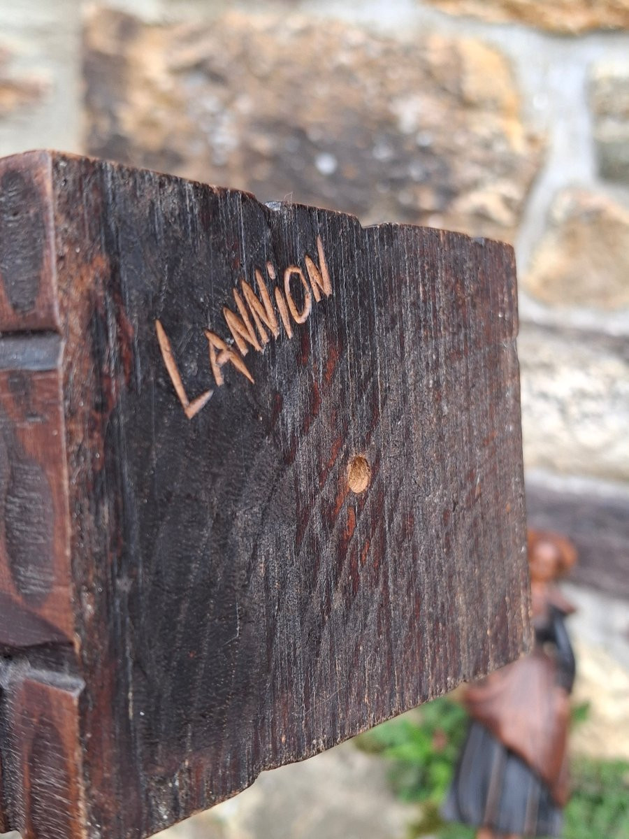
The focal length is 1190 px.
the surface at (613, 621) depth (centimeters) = 88
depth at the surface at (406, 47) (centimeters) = 81
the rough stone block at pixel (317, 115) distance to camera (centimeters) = 82
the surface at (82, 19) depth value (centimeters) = 84
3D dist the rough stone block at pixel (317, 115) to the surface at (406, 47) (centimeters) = 8
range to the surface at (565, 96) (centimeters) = 81
